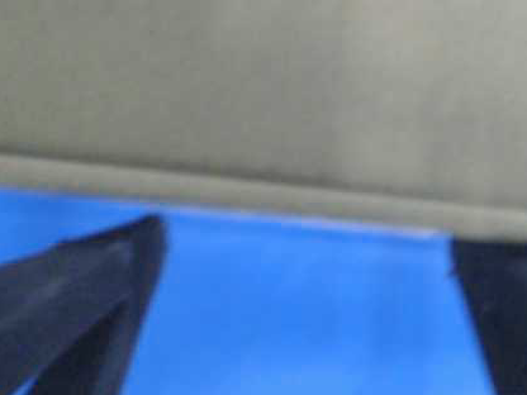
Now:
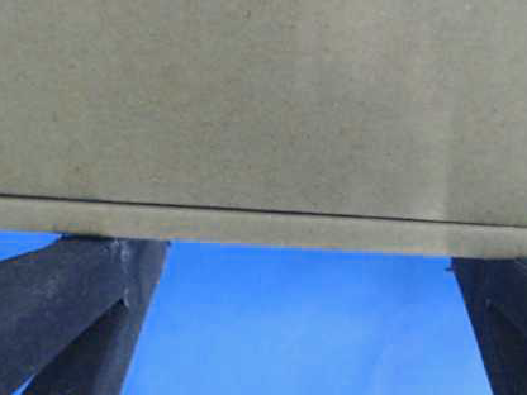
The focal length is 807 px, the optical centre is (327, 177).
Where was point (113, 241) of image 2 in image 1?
moved
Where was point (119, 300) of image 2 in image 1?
on the gripper
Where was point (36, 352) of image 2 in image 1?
on the gripper
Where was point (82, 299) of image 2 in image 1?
on the gripper
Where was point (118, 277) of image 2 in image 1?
on the gripper
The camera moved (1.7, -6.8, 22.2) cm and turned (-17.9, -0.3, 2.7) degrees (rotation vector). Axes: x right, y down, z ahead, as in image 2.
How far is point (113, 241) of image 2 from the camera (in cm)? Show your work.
Same point in image 1: it moved, so can't triangulate
Depth by eye: about 13.3 cm
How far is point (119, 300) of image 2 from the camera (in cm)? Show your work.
Same point in image 1: it moves with the camera, so can't triangulate
Depth by eye: about 14.0 cm
